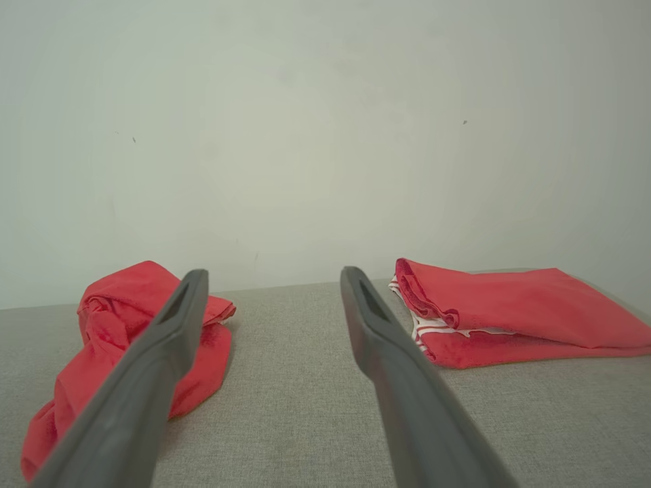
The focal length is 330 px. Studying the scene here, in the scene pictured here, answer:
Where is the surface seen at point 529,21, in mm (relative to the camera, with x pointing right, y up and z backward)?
(307, 336, -546)

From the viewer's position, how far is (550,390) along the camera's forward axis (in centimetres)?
27.1

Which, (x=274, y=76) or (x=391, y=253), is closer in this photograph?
(x=274, y=76)

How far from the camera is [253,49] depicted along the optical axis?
54.5 centimetres

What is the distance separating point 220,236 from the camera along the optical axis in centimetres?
62.7

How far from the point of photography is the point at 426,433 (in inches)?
2.40

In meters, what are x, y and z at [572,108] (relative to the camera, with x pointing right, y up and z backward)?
(0.394, 0.217, -0.580)

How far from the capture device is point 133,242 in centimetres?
62.6

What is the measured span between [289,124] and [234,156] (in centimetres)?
11.0

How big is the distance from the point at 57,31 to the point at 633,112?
3.168ft

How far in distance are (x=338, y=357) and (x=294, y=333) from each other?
2.56 inches

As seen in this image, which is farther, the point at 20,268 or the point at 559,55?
the point at 20,268

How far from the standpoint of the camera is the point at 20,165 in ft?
1.898

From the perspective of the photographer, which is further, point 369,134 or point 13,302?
point 13,302

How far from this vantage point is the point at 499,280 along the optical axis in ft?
1.276

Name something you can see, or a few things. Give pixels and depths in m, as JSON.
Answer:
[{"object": "folded red garment", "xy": [517, 311], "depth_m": 0.318}]

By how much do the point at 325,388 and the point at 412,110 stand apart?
0.474m

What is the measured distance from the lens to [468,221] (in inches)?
24.79
